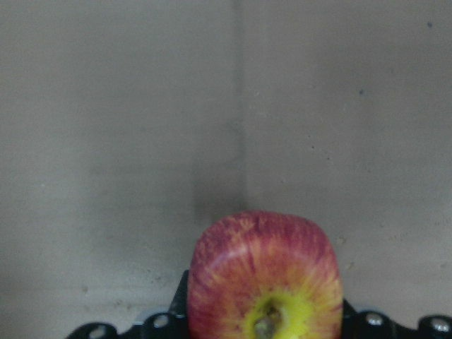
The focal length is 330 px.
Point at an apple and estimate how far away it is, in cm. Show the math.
Location: (264, 280)
Opposite edges: (188, 275), (339, 275)
Size in the image = 339 - 188 = 151 px
True size ≈ 5.5 cm
Depth = focal length * true size / size in the image = 330 * 5.5 / 151 = 12.0 cm
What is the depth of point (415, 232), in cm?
16.9
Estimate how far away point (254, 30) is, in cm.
16.4
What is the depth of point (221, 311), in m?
0.11
